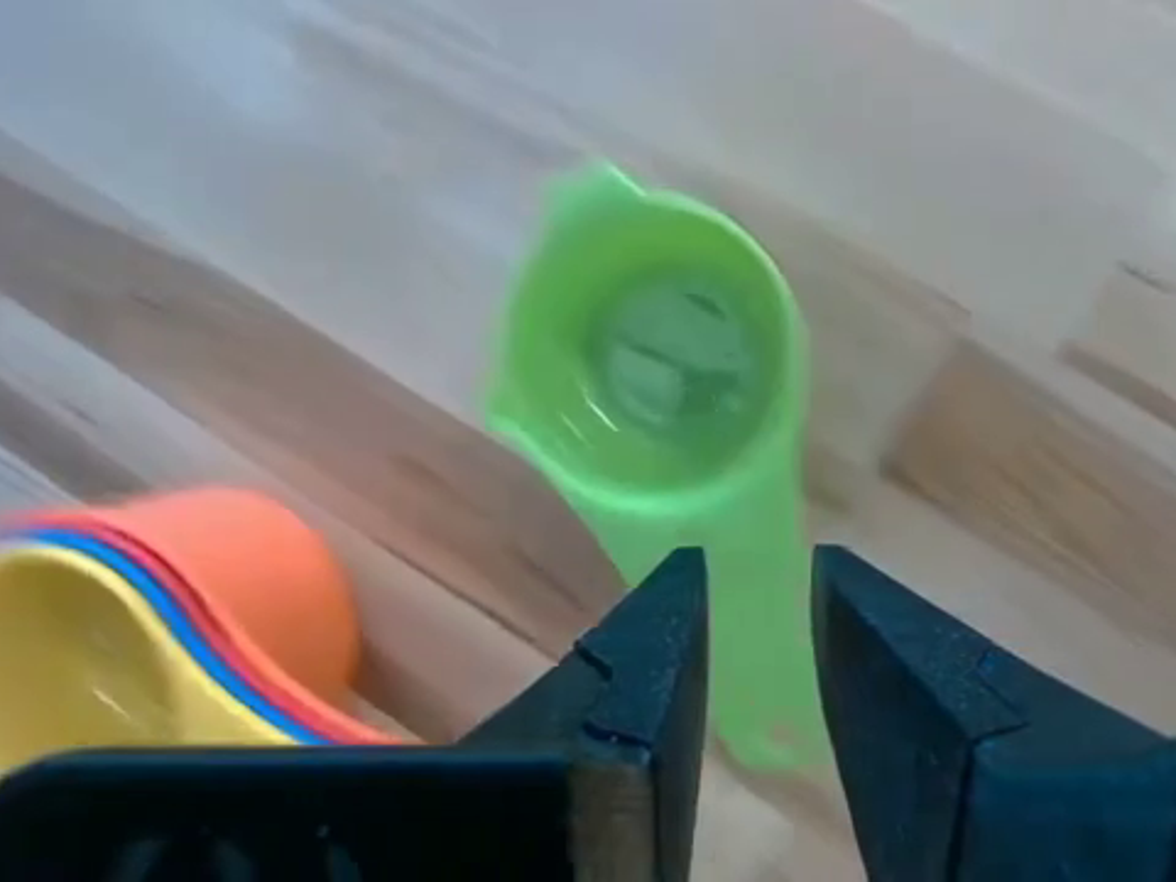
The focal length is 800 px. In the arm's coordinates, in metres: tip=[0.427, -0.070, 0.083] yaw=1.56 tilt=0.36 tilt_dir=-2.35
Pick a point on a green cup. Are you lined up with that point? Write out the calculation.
Green cup: at (645, 403)
Spot straight below the gripper: (830, 479)
Error right in the picture ≈ -0.044 m
Error up in the picture ≈ 0.018 m
Picture right, in the arm's axes = (cos(yaw), sin(yaw)) = (cos(1.56), sin(1.56)) = (0.011, 1.000)
Picture up, in the arm's axes = (-sin(yaw), cos(yaw)) = (-1.000, 0.011)
Move = error right * picture right + error up * picture up = -0.044 * (0.011, 1.000) + 0.018 * (-1.000, 0.011) = (-0.018, -0.044) m
Goal = tip + move = (0.427, -0.070) + (-0.018, -0.044) = (0.409, -0.114) m
Distance to move = sqrt((-0.018)^2 + (-0.044)^2) = 0.048 m
Lined up (within 0.02 m)? 0.048 >= 0.02, so no
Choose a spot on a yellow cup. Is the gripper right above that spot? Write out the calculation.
Yellow cup: at (47, 665)
Spot straight below the gripper: (830, 479)
Error right in the picture ≈ -0.179 m
Error up in the picture ≈ -0.045 m
Picture right, in the arm's axes = (cos(yaw), sin(yaw)) = (cos(1.56), sin(1.56)) = (0.011, 1.000)
Picture up, in the arm's axes = (-sin(yaw), cos(yaw)) = (-1.000, 0.011)
Move = error right * picture right + error up * picture up = -0.179 * (0.011, 1.000) + (-0.045) * (-1.000, 0.011) = (0.043, -0.179) m
Goal = tip + move = (0.427, -0.070) + (0.043, -0.179) = (0.470, -0.249) m
Distance to move = sqrt(0.043^2 + (-0.179)^2) = 0.184 m
Lined up (within 0.02 m)? 0.184 >= 0.02, so no
